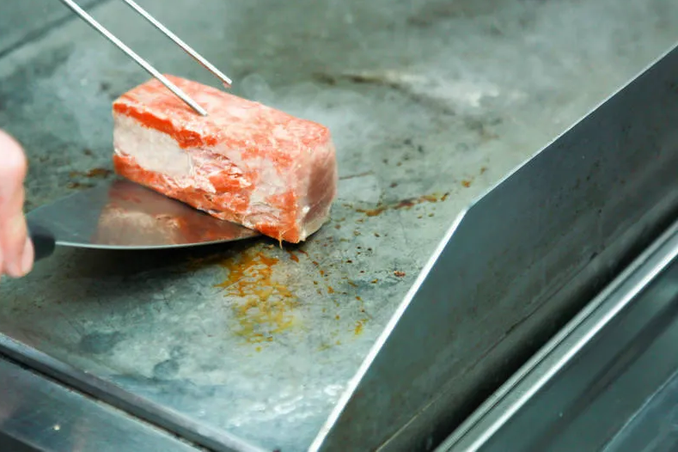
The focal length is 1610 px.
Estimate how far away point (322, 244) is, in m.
0.753
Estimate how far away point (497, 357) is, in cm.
72.0
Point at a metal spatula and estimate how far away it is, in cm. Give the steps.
Position in the image: (125, 222)
Edges: (27, 218), (258, 234)
Size in the image = √((258 − 27)² + (234 − 218)²) = 232 px
Physical size ≈ 10.7 cm
Distance = focal length × physical size ÷ size in the image = 1610 × 10.7 ÷ 232 = 74.3 cm
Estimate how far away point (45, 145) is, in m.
0.834
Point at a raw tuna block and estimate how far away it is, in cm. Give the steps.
Position in the image: (228, 157)
Edges: (113, 115), (335, 196)
Size in the image = √((335 − 113)² + (196 − 115)²) = 236 px
Physical size ≈ 11.1 cm
Distance = focal length × physical size ÷ size in the image = 1610 × 11.1 ÷ 236 = 75.7 cm
